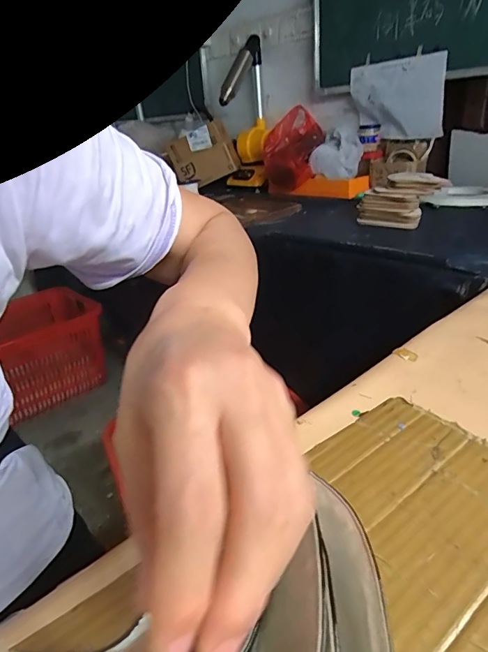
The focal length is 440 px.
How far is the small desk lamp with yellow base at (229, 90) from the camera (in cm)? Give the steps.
Edges: (248, 37), (258, 163)
Real size ≈ 45.3 cm
Size in the image = √((258 − 248)² + (163 − 37)²) = 126 px
Distance from the camera = focal length × real size ÷ size in the image = 440 × 45.3 ÷ 126 = 158.2 cm
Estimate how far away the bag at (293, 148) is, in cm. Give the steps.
Edges: (295, 106), (295, 189)
Real size ≈ 27.4 cm
Size in the image = 189 − 106 = 83 px
Distance from the camera = focal length × real size ÷ size in the image = 440 × 27.4 ÷ 83 = 145.3 cm
